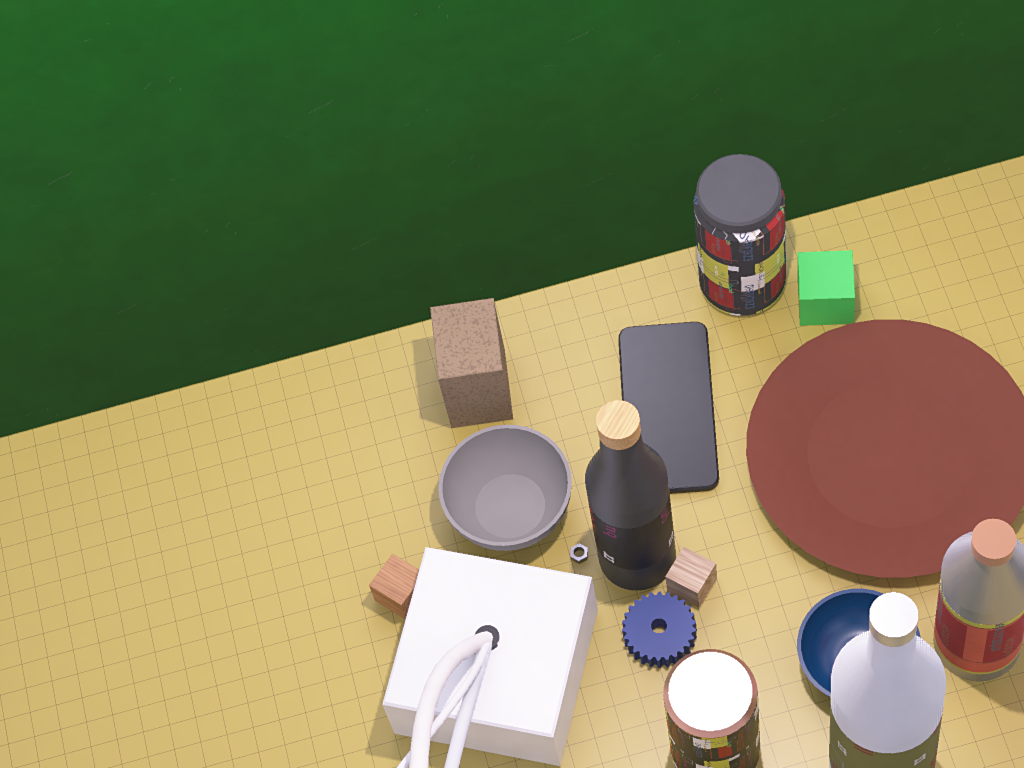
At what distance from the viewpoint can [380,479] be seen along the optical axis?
198.9 cm

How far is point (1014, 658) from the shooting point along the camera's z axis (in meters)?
1.85

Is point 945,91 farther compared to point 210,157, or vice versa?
point 945,91

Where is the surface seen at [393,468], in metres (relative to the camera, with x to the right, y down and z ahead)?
(-0.094, 0.067, 1.992)

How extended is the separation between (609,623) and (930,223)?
0.43 metres

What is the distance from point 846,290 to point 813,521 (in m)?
0.19

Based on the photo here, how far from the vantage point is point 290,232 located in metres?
2.38

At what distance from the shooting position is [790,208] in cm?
257.0

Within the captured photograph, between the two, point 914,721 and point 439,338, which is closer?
point 914,721

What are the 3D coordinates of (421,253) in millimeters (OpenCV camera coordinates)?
(-89, -128, 2466)

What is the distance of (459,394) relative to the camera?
6.412 ft

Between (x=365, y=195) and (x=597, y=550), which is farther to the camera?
(x=365, y=195)

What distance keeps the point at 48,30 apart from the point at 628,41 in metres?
0.53

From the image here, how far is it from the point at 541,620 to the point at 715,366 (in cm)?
28.3

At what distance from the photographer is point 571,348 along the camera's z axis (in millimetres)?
2026

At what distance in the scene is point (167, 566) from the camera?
1.97 m

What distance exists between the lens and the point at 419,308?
8.381 feet
